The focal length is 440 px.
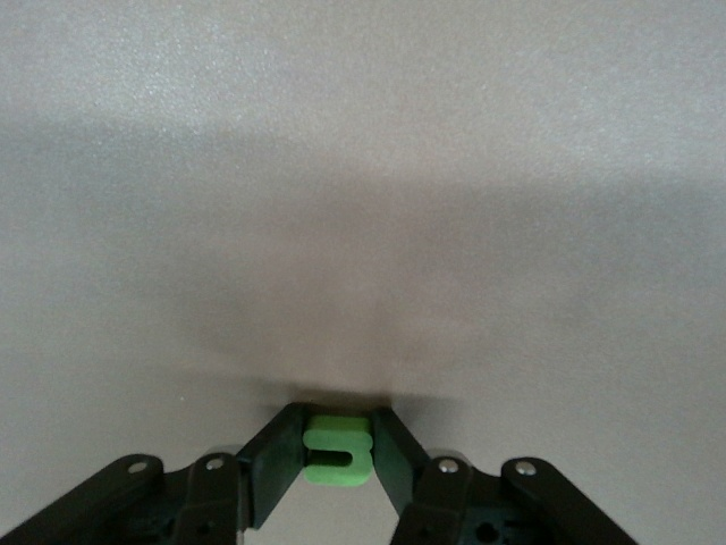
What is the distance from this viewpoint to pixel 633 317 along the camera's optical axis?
137 millimetres

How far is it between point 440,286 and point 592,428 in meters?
0.073

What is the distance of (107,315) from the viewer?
0.146m

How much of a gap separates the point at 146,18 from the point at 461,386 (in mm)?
145

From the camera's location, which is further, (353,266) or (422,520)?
(353,266)

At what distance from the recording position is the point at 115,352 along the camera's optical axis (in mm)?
150

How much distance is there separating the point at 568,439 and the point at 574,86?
0.371 ft

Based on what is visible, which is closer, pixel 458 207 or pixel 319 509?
pixel 458 207

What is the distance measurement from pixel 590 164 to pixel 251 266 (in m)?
0.106

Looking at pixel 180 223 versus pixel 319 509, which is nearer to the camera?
pixel 180 223

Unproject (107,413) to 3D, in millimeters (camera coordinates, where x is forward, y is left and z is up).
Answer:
(157, 93, -49)

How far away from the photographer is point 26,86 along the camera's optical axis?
0.417 feet

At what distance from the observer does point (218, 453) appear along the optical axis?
0.113 metres

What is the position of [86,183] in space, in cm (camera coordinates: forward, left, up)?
(13.4, 8.6, 2.9)

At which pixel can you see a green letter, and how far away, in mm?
(337,452), 150 mm

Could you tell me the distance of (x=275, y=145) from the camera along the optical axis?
128 mm

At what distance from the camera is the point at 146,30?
121 mm

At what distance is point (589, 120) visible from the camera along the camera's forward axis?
0.402 feet
